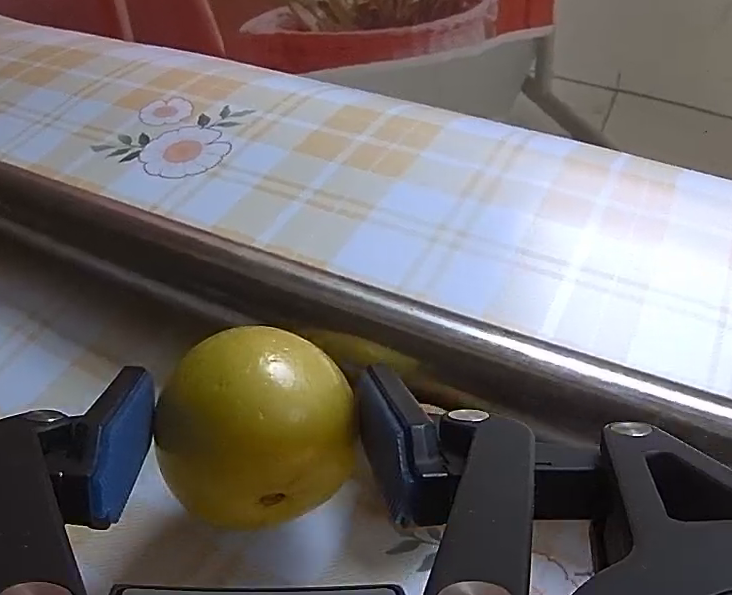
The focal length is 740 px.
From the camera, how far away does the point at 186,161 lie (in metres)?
0.307

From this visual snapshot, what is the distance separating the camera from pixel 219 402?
0.132 metres

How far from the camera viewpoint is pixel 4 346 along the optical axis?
230mm

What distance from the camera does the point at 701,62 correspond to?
3.725 feet

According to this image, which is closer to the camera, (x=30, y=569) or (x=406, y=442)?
(x=30, y=569)

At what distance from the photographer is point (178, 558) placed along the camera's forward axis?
17.8 cm

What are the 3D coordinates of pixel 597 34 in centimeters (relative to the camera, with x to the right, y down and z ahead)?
(40.6, -43.2, 117.7)

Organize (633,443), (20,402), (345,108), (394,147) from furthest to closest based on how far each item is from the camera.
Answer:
(345,108) → (394,147) → (20,402) → (633,443)

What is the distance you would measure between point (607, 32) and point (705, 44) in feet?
0.571

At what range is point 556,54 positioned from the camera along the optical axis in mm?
1240

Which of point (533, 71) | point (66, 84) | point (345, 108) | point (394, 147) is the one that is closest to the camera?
point (394, 147)

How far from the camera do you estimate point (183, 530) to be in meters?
0.184

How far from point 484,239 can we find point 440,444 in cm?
16.4

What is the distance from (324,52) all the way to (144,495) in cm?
82.8

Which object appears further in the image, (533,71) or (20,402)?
(533,71)

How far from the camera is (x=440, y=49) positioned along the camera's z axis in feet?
3.197

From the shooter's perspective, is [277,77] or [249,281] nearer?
[249,281]

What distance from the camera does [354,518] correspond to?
0.187 metres

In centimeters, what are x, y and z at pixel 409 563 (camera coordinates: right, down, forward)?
(1.2, 6.6, 17.7)

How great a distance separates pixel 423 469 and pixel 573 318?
144 mm

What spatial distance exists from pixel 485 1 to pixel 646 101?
17.17 inches

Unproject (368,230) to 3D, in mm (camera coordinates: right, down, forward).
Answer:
(1, -24, 269)

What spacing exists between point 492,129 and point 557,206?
0.064 m
